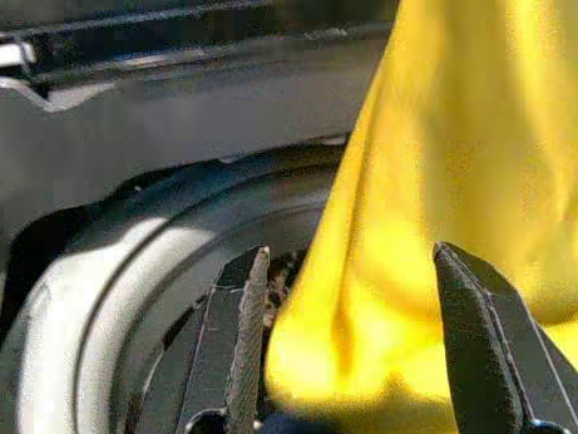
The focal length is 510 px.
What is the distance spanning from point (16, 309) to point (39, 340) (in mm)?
30

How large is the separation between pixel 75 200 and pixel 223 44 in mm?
144

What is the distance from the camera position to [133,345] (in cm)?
38.5

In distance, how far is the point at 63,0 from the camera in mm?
310

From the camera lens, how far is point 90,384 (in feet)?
1.052

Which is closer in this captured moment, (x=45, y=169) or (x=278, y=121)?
(x=45, y=169)

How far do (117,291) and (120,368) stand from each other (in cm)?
5.3

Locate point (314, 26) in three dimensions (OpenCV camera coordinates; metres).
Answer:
(0.018, -0.135, 0.360)

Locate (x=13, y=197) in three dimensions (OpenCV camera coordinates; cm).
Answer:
(-16.2, -1.1, 29.8)

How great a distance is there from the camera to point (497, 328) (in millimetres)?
81

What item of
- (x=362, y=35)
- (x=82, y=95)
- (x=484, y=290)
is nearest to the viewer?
(x=484, y=290)

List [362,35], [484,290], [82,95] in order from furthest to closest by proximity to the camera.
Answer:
1. [362,35]
2. [82,95]
3. [484,290]

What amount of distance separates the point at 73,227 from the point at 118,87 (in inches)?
4.53

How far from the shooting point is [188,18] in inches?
13.11

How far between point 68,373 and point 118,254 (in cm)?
9.7

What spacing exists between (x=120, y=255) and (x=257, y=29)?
19.0 centimetres

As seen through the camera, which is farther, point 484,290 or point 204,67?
point 204,67

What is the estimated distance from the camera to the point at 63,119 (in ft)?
0.993

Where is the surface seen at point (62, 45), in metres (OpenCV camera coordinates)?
(-0.140, -0.105, 0.310)

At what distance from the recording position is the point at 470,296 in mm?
89

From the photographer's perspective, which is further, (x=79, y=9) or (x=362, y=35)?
(x=362, y=35)

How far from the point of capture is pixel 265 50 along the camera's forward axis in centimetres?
35.4

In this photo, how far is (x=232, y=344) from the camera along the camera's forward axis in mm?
78
